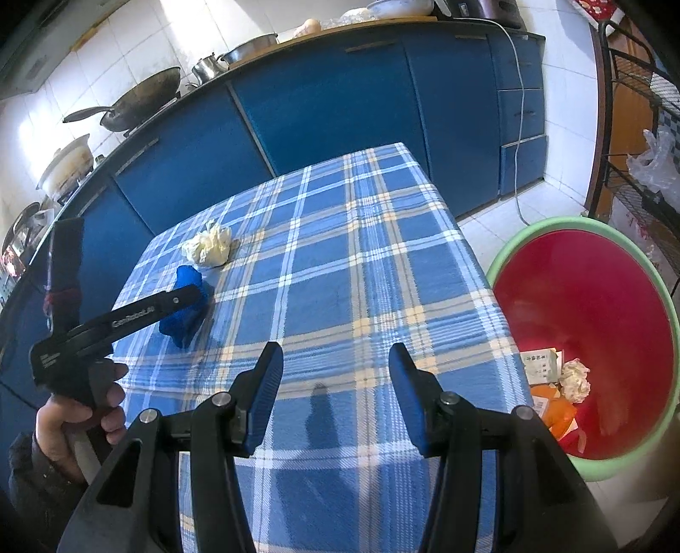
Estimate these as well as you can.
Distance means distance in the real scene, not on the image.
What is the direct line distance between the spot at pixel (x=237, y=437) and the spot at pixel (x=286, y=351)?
133 mm.
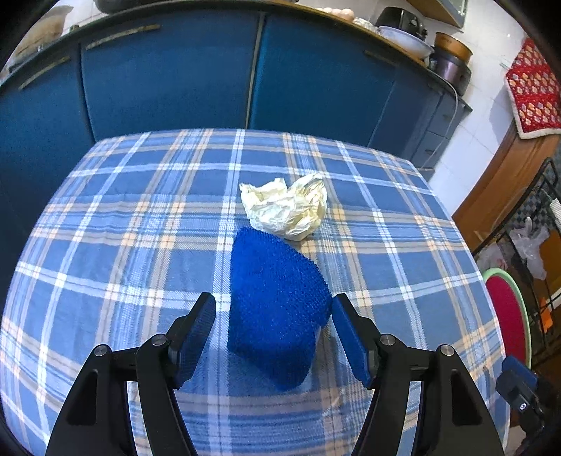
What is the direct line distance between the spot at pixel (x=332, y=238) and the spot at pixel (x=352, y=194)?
77 mm.
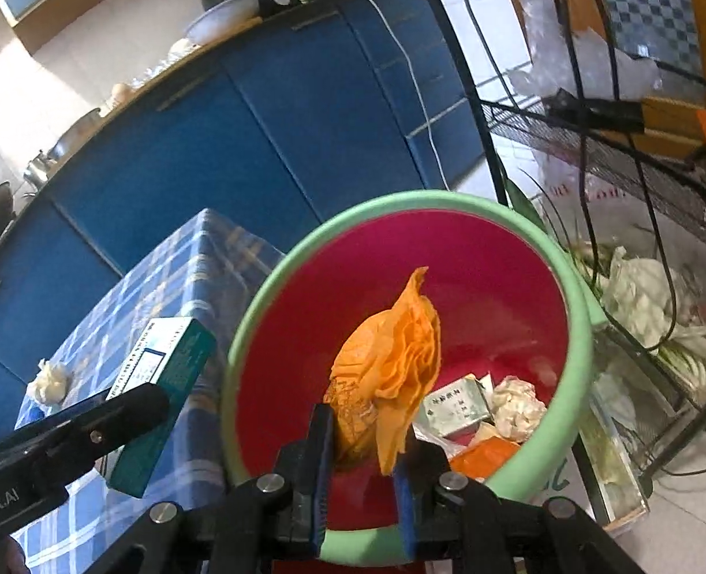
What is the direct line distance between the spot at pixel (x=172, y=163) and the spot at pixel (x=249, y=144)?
197 mm.
